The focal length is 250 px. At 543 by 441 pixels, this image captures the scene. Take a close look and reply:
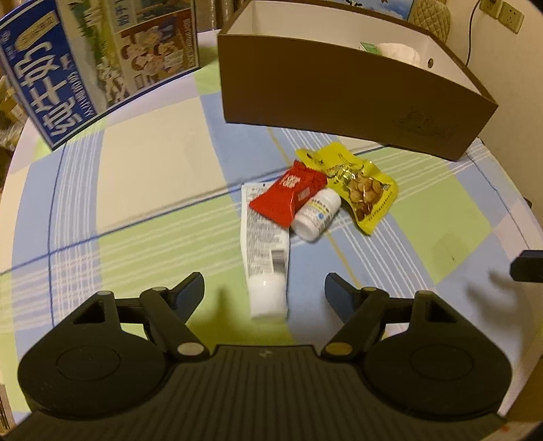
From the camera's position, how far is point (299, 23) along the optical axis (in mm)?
357

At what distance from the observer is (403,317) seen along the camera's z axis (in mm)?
83

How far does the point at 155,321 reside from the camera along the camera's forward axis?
2.80 inches

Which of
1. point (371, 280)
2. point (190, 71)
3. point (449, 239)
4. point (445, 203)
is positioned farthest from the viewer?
point (190, 71)

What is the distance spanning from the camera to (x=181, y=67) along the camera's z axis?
34.2 centimetres

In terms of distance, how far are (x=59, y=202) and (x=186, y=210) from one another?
6.83 inches

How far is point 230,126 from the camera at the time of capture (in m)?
0.295

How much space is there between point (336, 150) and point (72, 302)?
0.329m

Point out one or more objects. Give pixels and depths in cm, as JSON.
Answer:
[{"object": "red packet", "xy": [287, 197], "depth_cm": 21.0}, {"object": "blue milk carton", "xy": [88, 61], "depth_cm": 22.4}, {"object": "open brown box", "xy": [356, 98], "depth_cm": 24.2}, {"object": "white tube", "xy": [263, 251], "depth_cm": 20.1}, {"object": "yellow snack pouch", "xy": [360, 183], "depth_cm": 24.0}, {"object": "small white bottle", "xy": [317, 212], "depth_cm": 21.1}]

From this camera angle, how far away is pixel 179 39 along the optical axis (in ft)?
0.979

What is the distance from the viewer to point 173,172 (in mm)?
259

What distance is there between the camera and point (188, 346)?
0.060 m

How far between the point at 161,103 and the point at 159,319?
33.4 centimetres

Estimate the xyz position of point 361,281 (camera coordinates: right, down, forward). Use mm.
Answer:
(86, 58, 207)

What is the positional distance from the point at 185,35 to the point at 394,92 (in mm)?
306

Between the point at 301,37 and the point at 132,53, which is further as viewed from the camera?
the point at 301,37

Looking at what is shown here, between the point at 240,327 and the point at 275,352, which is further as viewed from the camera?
the point at 240,327

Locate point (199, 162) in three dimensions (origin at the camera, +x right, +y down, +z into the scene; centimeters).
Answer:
(-7.1, -5.7, 26.6)
